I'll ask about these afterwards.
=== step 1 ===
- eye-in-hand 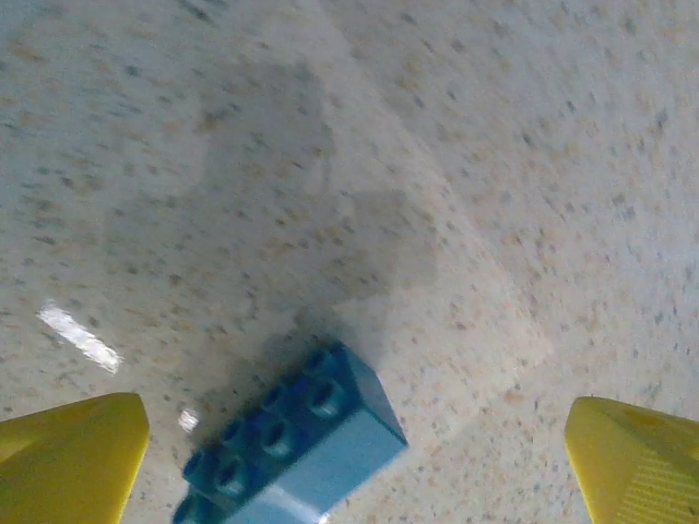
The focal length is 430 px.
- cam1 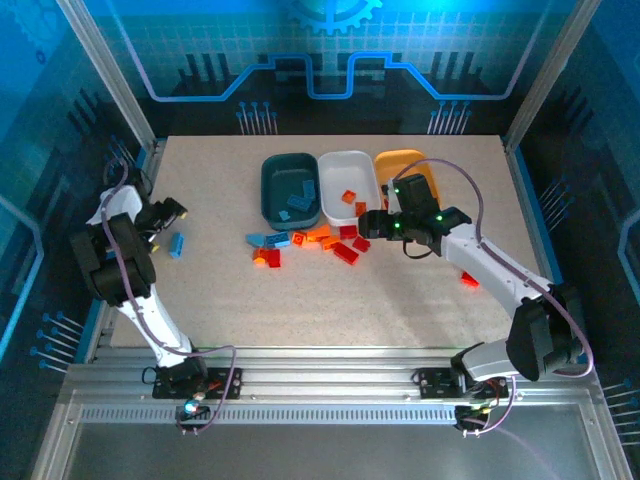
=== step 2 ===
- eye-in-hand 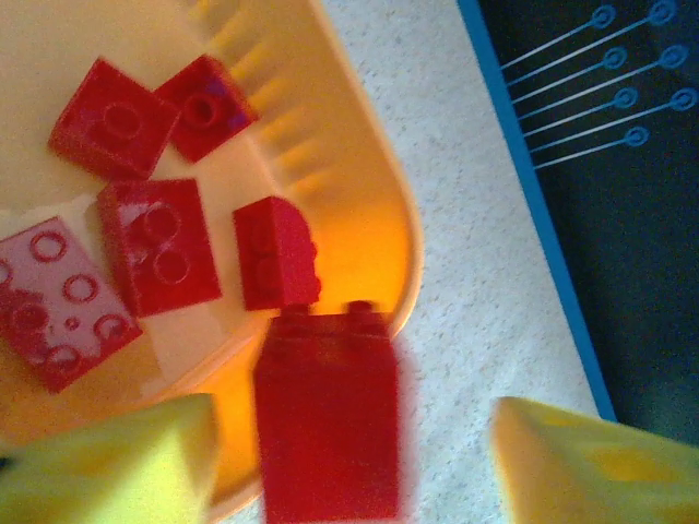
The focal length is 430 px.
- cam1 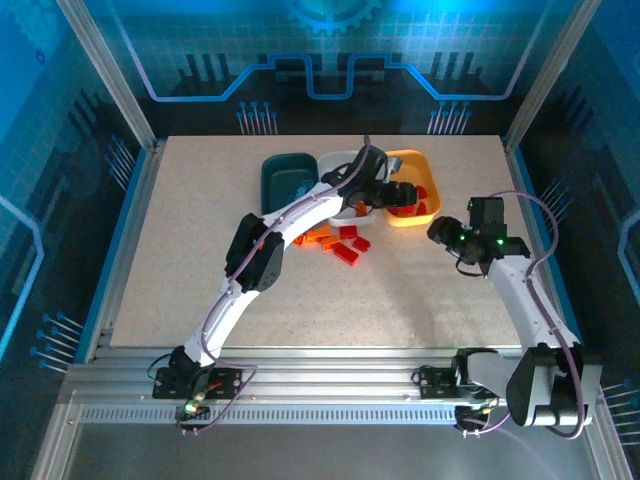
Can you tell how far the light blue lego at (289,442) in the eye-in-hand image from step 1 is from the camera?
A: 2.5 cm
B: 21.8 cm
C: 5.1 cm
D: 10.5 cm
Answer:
D: 10.5 cm
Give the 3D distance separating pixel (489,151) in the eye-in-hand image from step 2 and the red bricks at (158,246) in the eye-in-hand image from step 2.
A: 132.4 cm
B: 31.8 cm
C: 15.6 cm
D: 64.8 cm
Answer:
B: 31.8 cm
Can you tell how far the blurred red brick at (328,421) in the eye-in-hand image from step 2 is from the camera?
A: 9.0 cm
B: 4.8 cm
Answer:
A: 9.0 cm
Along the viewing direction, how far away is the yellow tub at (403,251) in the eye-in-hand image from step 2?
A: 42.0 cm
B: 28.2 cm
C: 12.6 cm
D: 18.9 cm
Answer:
D: 18.9 cm
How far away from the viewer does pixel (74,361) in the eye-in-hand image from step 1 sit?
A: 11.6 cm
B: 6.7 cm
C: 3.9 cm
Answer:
A: 11.6 cm
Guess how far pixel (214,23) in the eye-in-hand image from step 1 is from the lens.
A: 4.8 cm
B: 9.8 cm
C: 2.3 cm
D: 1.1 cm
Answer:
B: 9.8 cm
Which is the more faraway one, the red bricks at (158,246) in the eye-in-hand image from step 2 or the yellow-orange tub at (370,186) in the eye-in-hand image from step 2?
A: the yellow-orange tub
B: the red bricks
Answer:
A: the yellow-orange tub
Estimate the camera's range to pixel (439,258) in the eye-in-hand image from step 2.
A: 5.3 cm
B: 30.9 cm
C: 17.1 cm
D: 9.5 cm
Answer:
B: 30.9 cm
